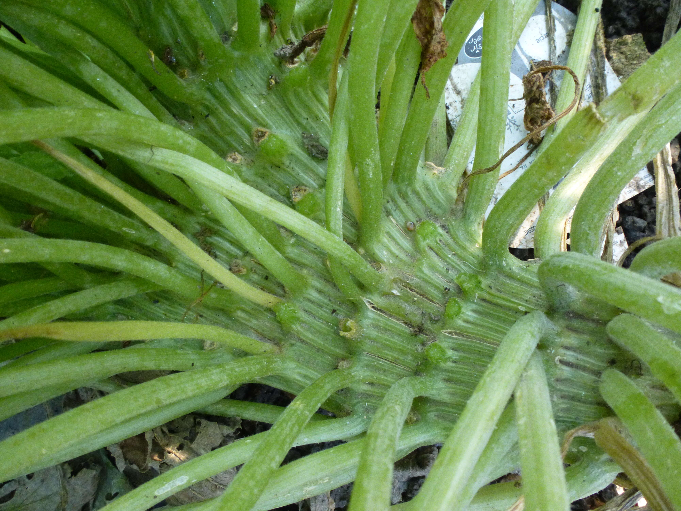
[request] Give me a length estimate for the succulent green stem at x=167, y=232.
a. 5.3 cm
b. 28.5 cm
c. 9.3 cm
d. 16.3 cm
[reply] c
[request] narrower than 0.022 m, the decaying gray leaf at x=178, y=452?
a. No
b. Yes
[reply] a
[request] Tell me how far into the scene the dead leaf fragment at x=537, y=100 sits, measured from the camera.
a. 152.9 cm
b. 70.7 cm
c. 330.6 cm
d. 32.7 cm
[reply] d
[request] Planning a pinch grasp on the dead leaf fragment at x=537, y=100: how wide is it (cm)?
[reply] 1.1 cm
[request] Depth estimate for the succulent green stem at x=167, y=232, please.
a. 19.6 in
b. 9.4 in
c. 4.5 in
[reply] b
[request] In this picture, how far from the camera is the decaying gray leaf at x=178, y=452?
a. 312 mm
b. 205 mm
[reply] a
